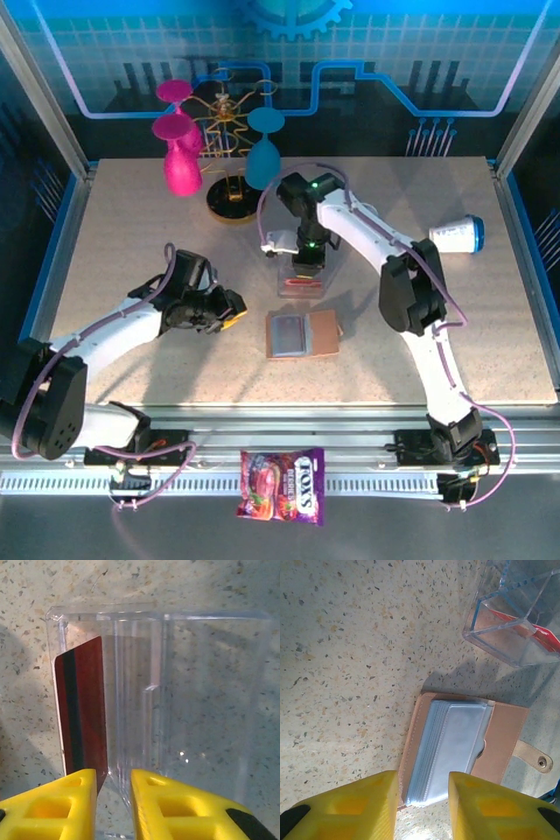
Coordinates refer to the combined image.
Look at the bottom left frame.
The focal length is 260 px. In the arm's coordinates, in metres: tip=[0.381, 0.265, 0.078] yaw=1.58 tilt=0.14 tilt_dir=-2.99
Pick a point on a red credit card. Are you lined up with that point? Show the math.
Red credit card: pixel (83, 709)
Going straight down, the gripper lands at: (114, 709)
Gap right in the picture ≈ -0.014 m
Gap up in the picture ≈ 0.014 m
Picture right, in the arm's axes = (cos(yaw), sin(yaw)) = (cos(1.58), sin(1.58)) = (-0.009, 1.000)
Picture up, in the arm's axes = (-sin(yaw), cos(yaw)) = (-1.000, -0.009)
Move = gap right × picture right + gap up × picture up = -0.014 × (-0.009, 1.000) + 0.014 × (-1.000, -0.009) = (-0.014, -0.014) m
Goal = tip + move = (0.381, 0.265) + (-0.014, -0.014) = (0.367, 0.251) m
Length of the move = √((-0.014)² + (-0.014)²) = 0.01980 m
Lined up (within 0.02 m)? 0.01980 < 0.02, so yes
